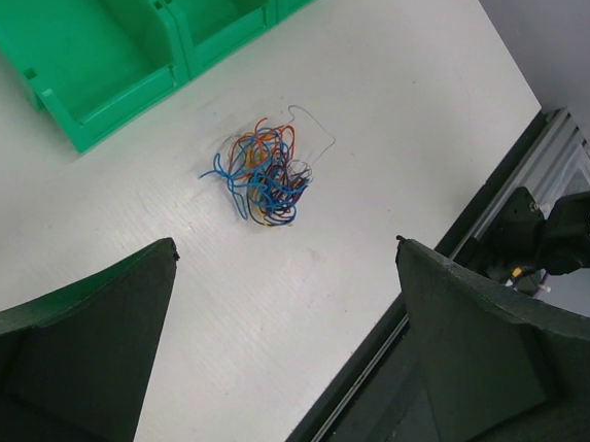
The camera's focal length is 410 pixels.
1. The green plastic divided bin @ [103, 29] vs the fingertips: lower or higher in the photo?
The green plastic divided bin @ [103, 29] is higher in the photo.
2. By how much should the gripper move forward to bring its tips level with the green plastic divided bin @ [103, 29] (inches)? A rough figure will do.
Around 11 inches to go.
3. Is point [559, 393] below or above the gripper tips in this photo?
In the photo, point [559, 393] is below the gripper tips.
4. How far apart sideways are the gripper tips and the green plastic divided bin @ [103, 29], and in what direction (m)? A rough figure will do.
0.17 metres left to line up with the green plastic divided bin @ [103, 29].
